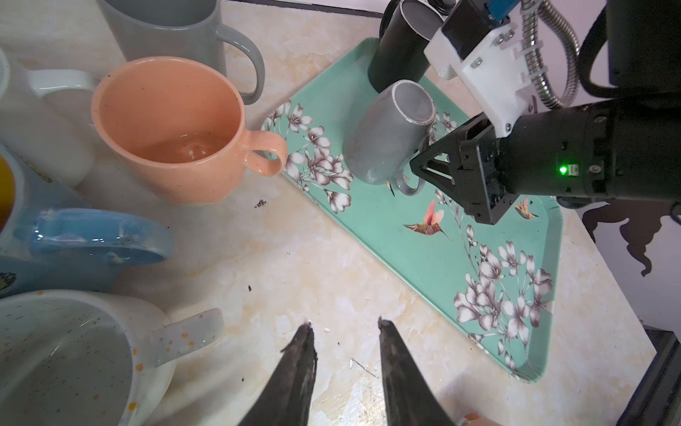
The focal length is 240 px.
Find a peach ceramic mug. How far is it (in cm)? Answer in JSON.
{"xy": [169, 114], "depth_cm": 21.5}
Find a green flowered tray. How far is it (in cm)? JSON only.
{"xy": [481, 271], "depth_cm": 32.9}
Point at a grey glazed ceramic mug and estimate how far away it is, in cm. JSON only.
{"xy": [181, 28], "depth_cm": 16.7}
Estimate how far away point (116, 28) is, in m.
0.165
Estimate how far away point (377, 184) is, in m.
0.311
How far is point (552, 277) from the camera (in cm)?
35.8
